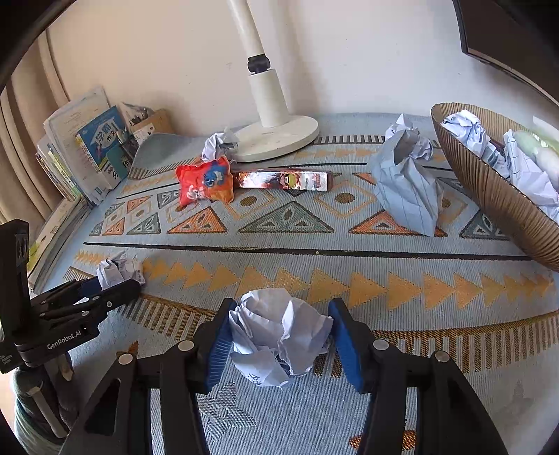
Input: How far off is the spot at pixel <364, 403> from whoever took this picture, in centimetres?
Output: About 8.9 cm
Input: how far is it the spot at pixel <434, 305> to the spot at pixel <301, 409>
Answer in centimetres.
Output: About 10.4 cm
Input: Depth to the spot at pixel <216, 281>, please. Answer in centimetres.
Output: About 16.7 cm
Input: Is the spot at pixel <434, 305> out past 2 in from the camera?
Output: Yep
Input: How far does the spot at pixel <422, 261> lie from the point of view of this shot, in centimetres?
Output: About 13.3 cm
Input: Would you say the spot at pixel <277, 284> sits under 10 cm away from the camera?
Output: Nope
